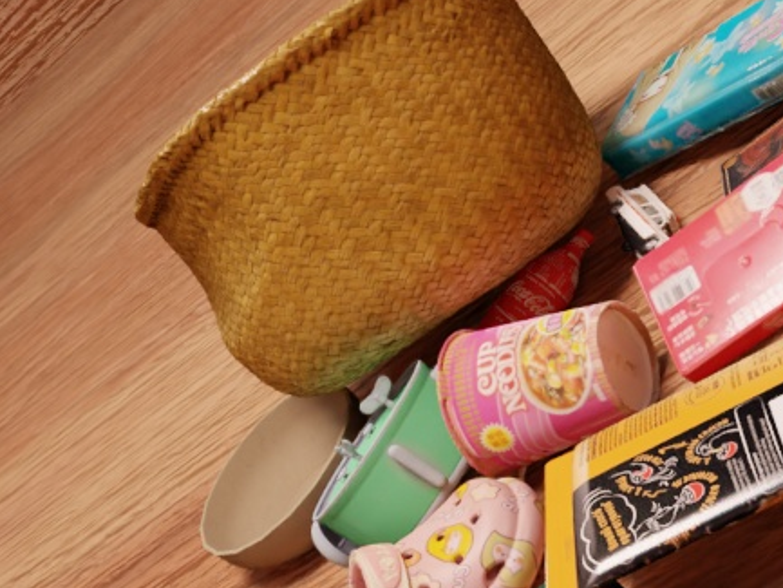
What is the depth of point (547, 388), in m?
0.956
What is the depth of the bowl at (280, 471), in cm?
119.4
